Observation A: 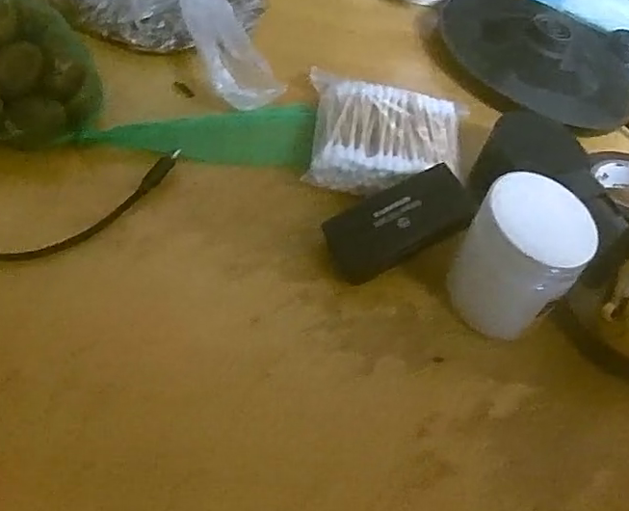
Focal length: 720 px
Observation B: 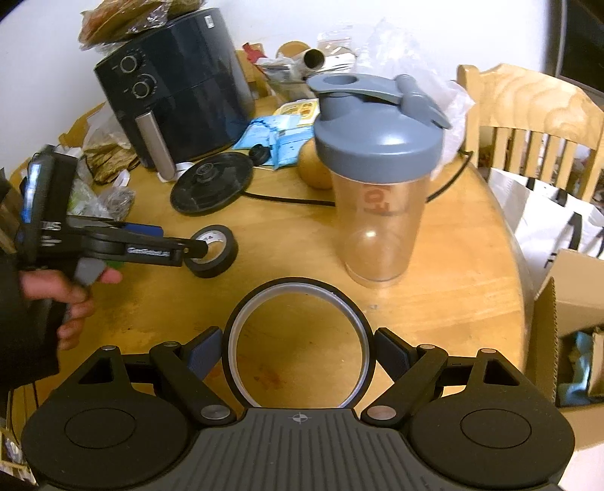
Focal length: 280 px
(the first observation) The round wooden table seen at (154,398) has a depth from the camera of 26.4 cm.
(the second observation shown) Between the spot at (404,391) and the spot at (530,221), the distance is 40.4 cm.
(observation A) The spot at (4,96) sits 31.5 cm from the camera.
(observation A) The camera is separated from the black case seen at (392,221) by 30.8 cm.
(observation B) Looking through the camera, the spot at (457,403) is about 5.6 cm away.
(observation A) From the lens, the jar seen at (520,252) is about 26.9 cm away.
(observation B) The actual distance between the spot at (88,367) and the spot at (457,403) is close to 10.5 cm.
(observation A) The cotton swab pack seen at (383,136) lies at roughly 34.2 cm from the camera.
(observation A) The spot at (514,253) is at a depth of 27.1 cm.
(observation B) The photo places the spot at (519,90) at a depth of 23.6 cm.
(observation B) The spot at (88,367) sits 6.4 cm from the camera.
